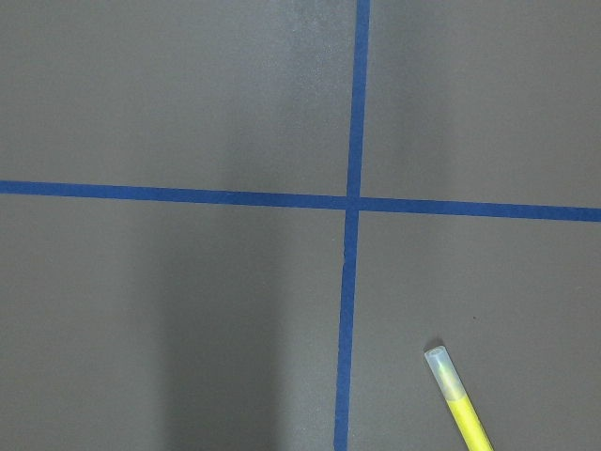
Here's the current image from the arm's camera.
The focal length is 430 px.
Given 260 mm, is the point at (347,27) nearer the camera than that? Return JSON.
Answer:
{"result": false}
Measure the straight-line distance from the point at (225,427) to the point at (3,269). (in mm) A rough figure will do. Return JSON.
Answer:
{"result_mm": 210}
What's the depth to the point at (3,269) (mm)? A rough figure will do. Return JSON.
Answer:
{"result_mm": 334}
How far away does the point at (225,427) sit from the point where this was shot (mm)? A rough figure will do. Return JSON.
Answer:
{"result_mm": 323}
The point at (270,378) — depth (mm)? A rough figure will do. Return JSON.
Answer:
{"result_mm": 323}
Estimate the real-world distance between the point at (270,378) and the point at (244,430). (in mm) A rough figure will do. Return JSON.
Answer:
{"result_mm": 44}
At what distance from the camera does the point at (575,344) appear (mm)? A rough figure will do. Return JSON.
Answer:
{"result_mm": 314}
